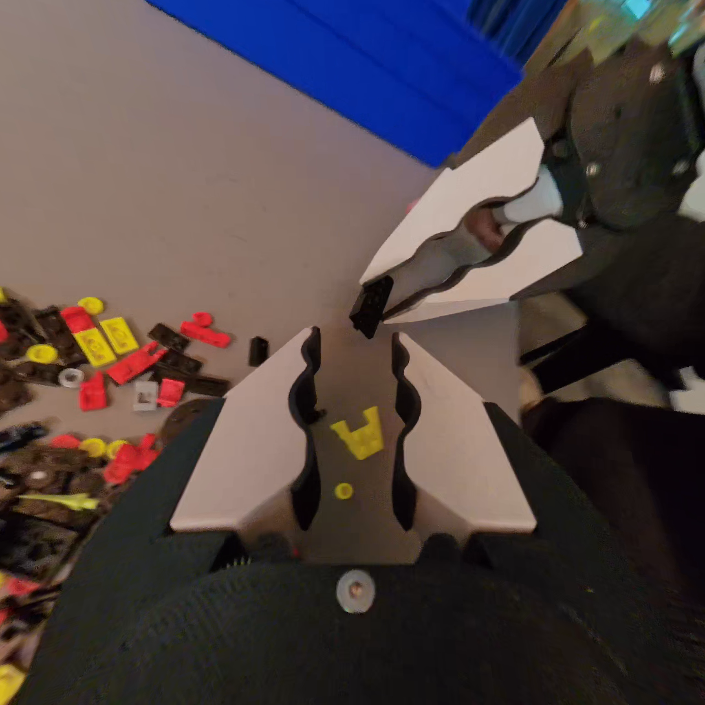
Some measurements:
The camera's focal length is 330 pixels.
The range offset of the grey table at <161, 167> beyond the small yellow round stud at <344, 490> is 31 millimetres.
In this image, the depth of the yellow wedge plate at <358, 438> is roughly 182 millimetres.
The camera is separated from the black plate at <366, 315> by 160 millimetres.
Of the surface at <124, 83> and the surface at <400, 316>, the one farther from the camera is the surface at <124, 83>.
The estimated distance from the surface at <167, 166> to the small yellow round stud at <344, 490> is 210 millimetres.
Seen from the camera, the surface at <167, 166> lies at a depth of 201 millimetres.
